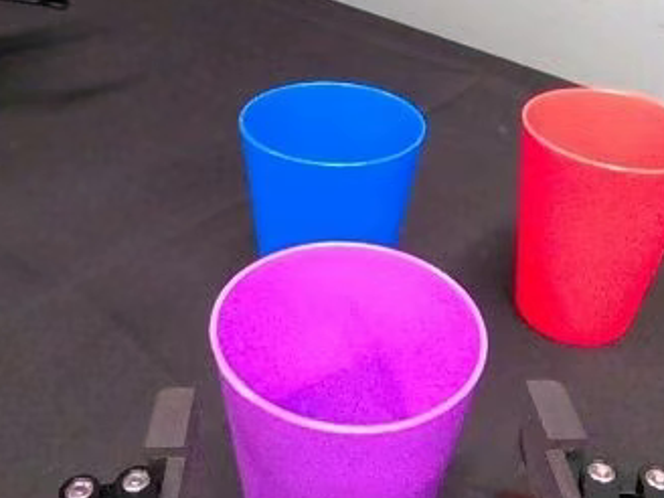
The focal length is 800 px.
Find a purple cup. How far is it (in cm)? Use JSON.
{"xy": [349, 347], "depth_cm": 22.1}
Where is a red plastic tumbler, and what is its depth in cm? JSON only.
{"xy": [596, 183], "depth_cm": 25.2}
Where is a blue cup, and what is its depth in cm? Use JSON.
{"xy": [308, 132], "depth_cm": 30.7}
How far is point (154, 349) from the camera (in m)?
0.291
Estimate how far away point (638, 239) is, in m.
0.263
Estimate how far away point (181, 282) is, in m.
0.326
